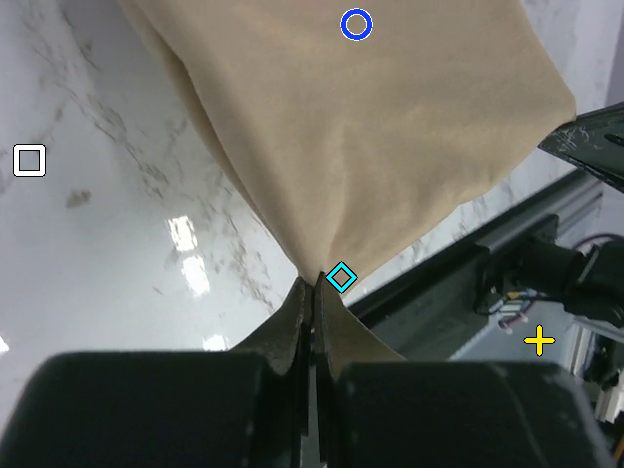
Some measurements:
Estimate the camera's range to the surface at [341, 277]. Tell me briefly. Depth: 16.1 cm.
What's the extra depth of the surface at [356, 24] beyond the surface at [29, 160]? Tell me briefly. The surface at [356, 24] is 4.5 cm farther back.
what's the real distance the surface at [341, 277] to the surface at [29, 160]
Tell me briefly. That's roughly 13.9 cm.
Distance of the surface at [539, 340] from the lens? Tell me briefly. It's 65.9 cm away.
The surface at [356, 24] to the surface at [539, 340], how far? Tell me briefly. About 65.5 cm apart.
